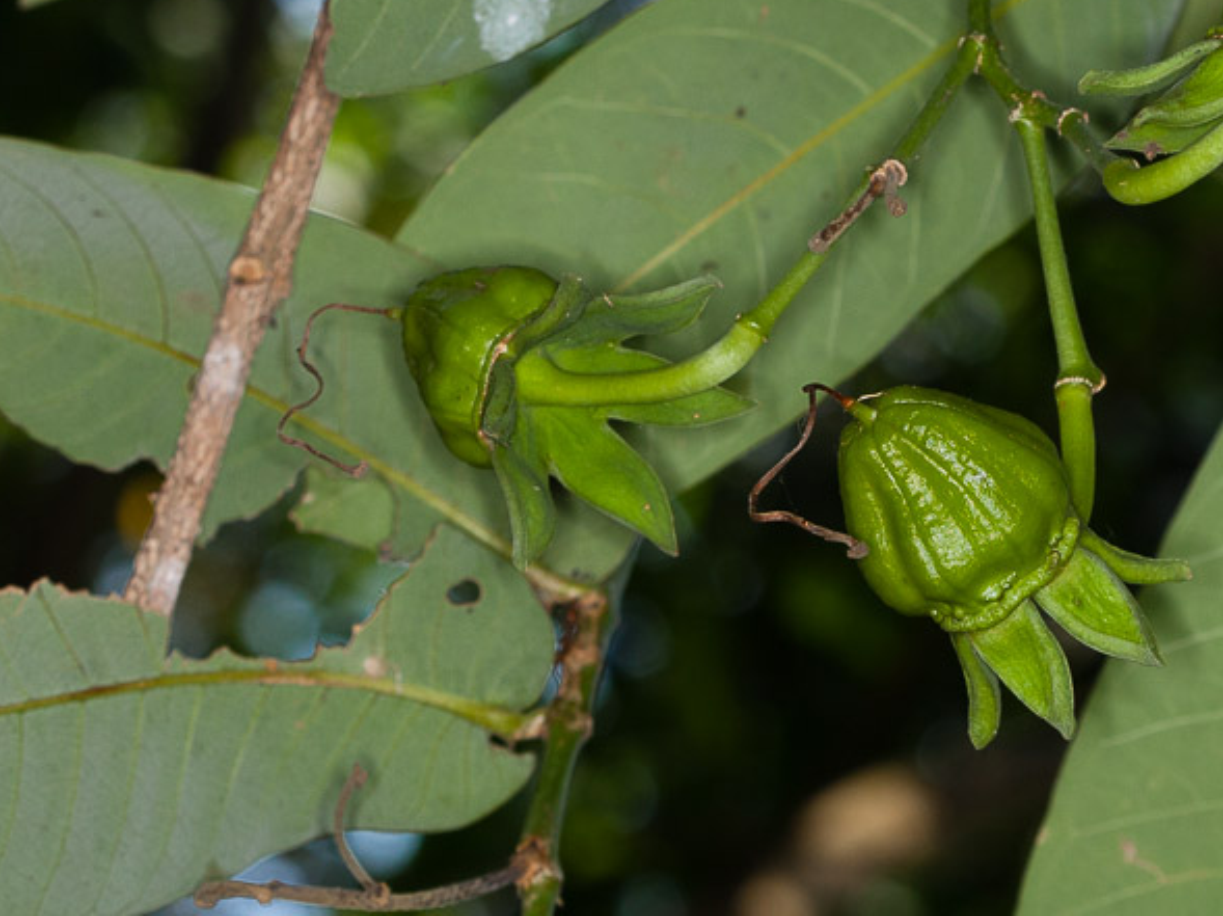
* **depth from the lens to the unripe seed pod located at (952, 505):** 21.3 centimetres.
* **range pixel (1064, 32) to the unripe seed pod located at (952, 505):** 7.0 centimetres.
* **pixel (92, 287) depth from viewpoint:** 24.8 centimetres.
